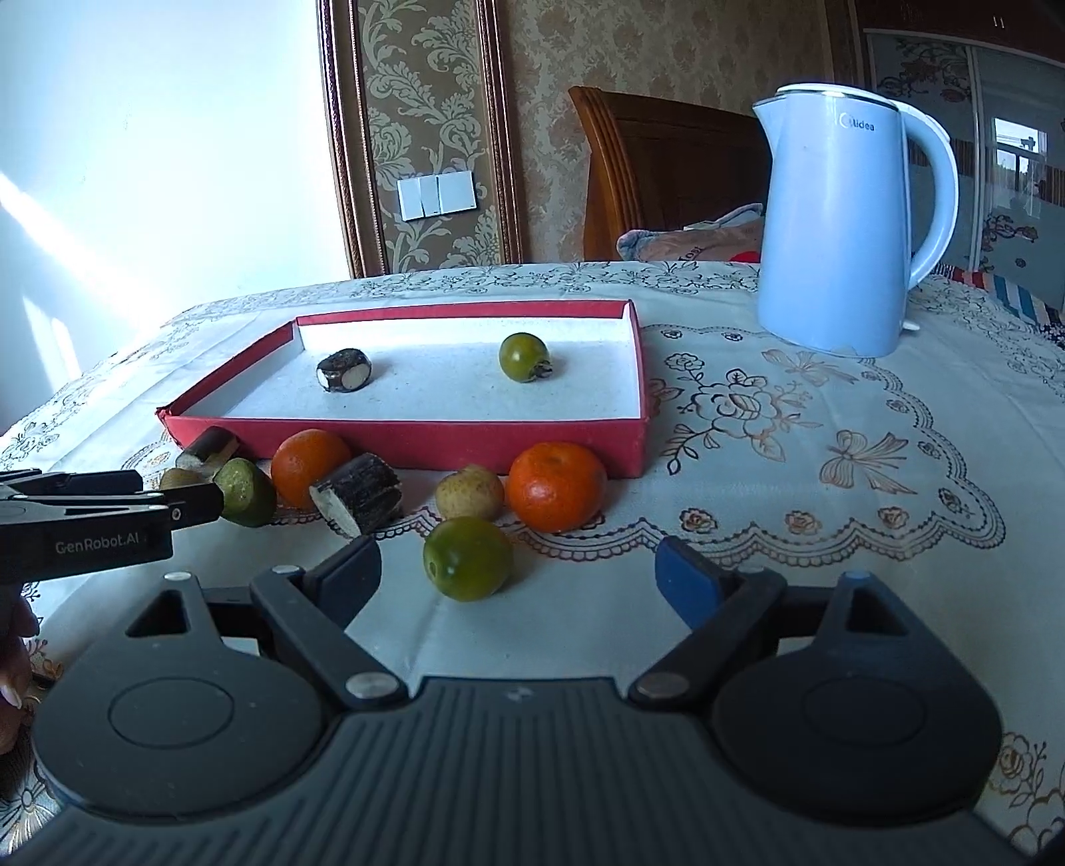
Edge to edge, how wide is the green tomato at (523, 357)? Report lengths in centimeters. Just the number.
3.4

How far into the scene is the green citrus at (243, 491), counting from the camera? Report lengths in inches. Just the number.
8.6

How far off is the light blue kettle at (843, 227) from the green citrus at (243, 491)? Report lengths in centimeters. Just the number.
45.8

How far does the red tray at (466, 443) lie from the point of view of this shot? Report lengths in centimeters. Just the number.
24.7

